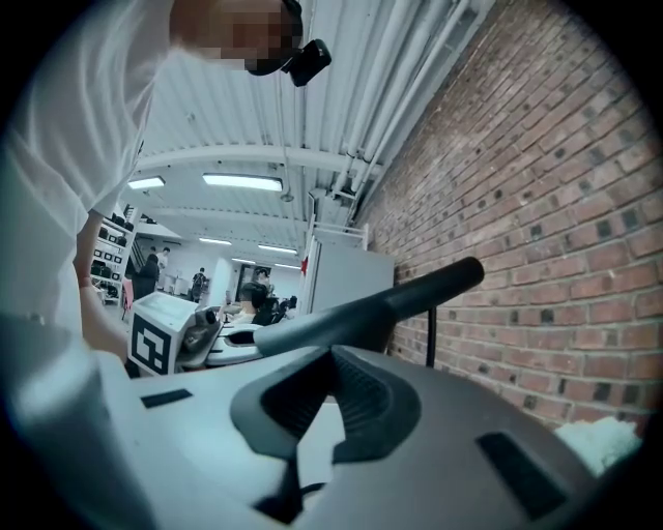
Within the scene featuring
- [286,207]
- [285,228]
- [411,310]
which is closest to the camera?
[411,310]

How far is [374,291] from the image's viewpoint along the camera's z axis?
36.33 inches

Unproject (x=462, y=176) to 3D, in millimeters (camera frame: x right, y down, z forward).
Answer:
(593, -411, 534)

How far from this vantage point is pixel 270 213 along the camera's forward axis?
10.621ft

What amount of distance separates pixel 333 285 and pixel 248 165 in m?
2.251

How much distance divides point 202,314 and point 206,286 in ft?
15.273

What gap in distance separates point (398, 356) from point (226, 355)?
3.257 feet

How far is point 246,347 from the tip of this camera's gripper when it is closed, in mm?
103

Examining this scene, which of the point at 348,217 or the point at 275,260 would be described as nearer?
the point at 348,217

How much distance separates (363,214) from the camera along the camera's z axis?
214.1cm

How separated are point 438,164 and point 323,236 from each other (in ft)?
4.010

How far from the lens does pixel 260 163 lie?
1.864m

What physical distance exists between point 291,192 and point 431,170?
7.457 ft

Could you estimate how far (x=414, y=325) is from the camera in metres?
0.767

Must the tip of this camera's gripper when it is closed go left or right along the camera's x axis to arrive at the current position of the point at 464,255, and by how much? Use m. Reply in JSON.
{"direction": "right", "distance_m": 0.543}

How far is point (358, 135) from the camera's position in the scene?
1.079 m

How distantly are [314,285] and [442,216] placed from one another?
76.4 cm

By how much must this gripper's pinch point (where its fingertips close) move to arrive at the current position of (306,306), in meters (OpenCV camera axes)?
(-0.137, 0.170, 0.736)

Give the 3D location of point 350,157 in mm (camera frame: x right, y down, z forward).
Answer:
(175, -1042, 1321)

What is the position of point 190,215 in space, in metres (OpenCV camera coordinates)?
(-3.588, -1.284, 3.057)

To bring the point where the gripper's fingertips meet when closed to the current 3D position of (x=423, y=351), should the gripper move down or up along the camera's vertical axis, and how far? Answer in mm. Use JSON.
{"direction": "down", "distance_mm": 367}

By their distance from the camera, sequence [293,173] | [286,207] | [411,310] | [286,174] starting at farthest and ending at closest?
1. [286,207]
2. [293,173]
3. [286,174]
4. [411,310]

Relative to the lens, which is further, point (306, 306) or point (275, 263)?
point (275, 263)

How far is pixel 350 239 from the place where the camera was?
1.691m

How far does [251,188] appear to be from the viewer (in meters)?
2.436

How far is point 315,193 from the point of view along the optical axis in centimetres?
216.4

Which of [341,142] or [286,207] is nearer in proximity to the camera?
[341,142]
